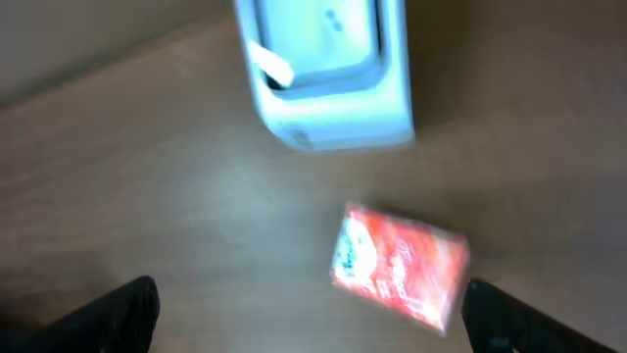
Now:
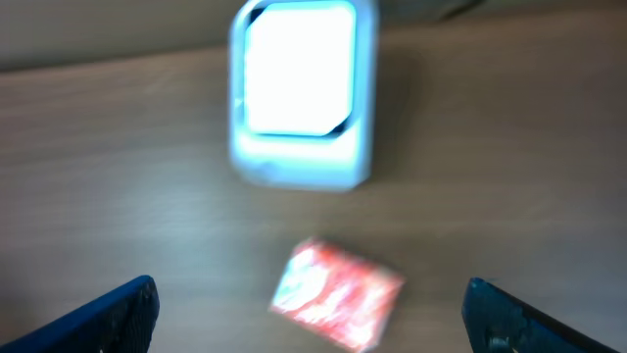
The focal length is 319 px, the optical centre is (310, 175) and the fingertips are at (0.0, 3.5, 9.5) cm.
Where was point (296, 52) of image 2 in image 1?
out of view
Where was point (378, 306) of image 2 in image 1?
[446, 275]
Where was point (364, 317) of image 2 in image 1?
[435, 289]
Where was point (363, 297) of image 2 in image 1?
[427, 266]
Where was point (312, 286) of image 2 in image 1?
[367, 258]
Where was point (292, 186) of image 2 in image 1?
[339, 148]
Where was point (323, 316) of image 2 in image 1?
[389, 290]
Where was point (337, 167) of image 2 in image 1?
[382, 115]
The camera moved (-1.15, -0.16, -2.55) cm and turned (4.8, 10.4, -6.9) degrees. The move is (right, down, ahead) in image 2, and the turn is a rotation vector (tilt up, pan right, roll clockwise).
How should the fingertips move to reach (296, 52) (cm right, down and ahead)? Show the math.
Same point in image 1: out of view, so can't triangulate
Depth ≈ 20.8 cm
Right of the camera = (x − centre x) × depth / focal length = (296 − 310) × 20.8 / 319 = -0.9 cm
Down from the camera = (y − centre y) × depth / focal length = (52 − 175) × 20.8 / 319 = -8.0 cm
Offset = (right, down, depth) − fingertips = (-0.9, -8.0, 20.8) − (0.0, 3.5, 9.5) = (-0.9, -11.5, 11.3) cm
Between the fingers? no
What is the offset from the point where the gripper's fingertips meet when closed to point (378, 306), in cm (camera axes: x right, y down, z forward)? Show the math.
Same point in image 1: (446, 275)
Lens distortion: small
Corrected for the turn = (446, 275) rotated by (-4.8, -10.4, 6.9) degrees = (371, 311)
Parallax in x = 371 − 378 = -7 px, too small to triangulate
Depth ≈ 21.8 cm
Right of the camera = (x − centre x) × depth / focal length = (378 − 310) × 21.8 / 319 = 4.6 cm
Down from the camera = (y − centre y) × depth / focal length = (306 − 175) × 21.8 / 319 = 9.0 cm
Offset = (right, down, depth) − fingertips = (4.6, 9.0, 21.8) − (0.0, 3.5, 9.5) = (4.6, 5.5, 12.3) cm
Between the fingers? no
